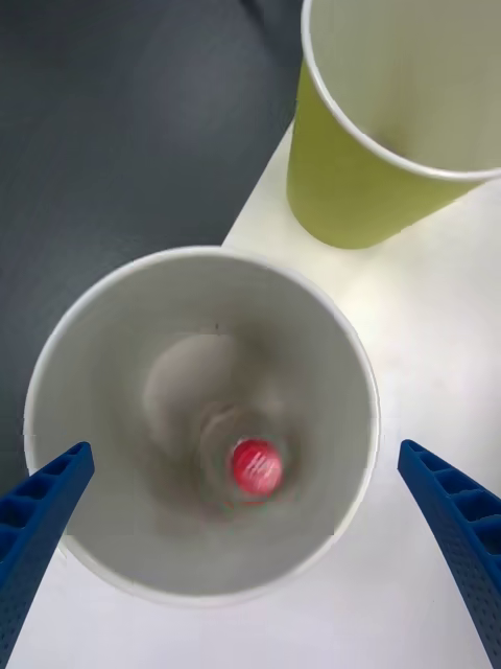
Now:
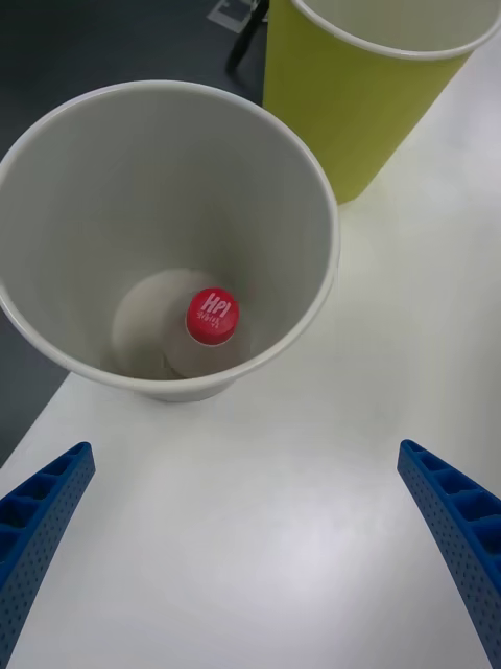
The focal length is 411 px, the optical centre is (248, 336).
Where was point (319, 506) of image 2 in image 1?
[343, 560]
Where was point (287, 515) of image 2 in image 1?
[313, 569]
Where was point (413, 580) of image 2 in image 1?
[425, 623]
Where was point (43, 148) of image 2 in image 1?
[75, 338]
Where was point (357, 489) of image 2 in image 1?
[378, 544]
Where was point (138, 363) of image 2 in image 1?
[172, 430]
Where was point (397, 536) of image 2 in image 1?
[413, 585]
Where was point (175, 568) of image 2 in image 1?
[215, 615]
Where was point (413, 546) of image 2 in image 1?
[427, 593]
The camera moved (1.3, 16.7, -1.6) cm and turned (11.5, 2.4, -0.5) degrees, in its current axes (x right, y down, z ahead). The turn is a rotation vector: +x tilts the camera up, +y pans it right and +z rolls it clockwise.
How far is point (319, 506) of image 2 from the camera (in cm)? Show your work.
Same point in image 1: (343, 560)
Lens distortion: small
Without the rotation = (343, 560) rotated by (-11.5, -2.4, 0.5) degrees = (335, 680)
Shift in y = 680 - 506 = 174 px
Pixels from centre = 680 - 336 = 344 px
Depth = (focal length * move down - pixels from centre * move ahead) / shift = (411 * 16.7 - 344 * (-1.6)) / 174 = (6863.7 - (-550.4)) / 174 = 7414.1 / 174 = 42.6 cm
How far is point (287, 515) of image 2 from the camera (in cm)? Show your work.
Same point in image 1: (313, 569)
Lens distortion: small
Without the rotation = (313, 569) rotated by (-11.5, -2.4, 0.5) degrees = (301, 692)
Shift in y = 692 - 515 = 177 px
Pixels from centre = 692 - 336 = 356 px
Depth = (focal length * move down - pixels from centre * move ahead) / shift = (411 * 16.7 - 356 * (-1.6)) / 177 = (6863.7 - (-569.6)) / 177 = 7433.3 / 177 = 42.0 cm
